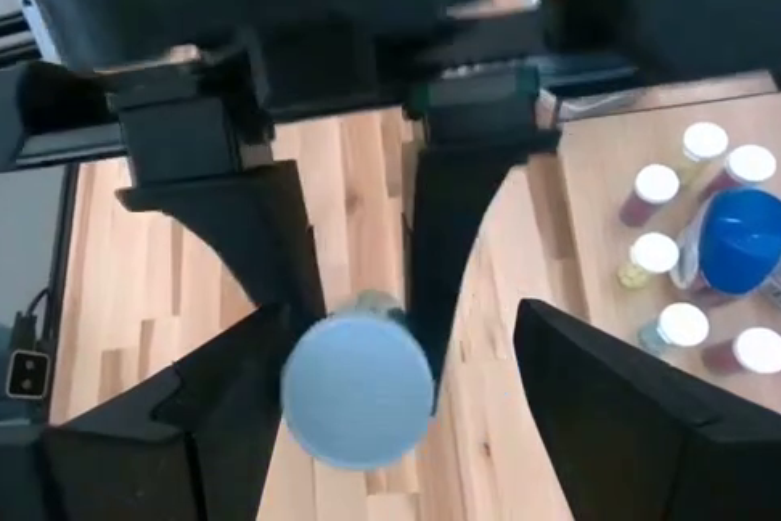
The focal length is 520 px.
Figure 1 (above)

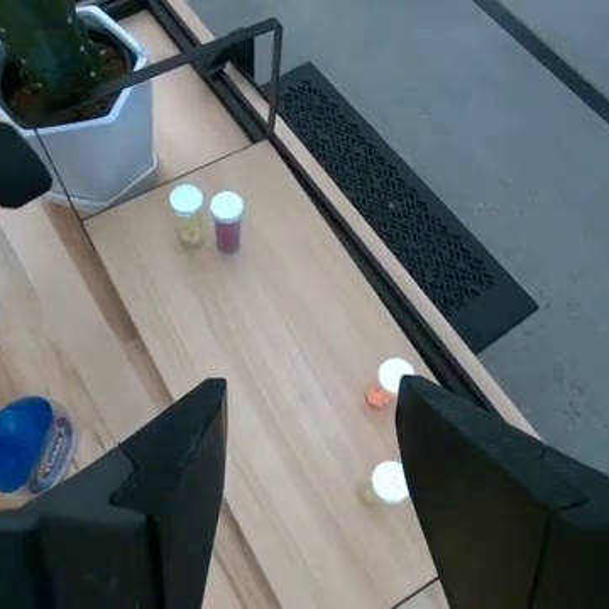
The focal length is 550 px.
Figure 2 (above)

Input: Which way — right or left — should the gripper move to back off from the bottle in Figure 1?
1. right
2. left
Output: 2
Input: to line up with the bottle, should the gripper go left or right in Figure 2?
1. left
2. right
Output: 1
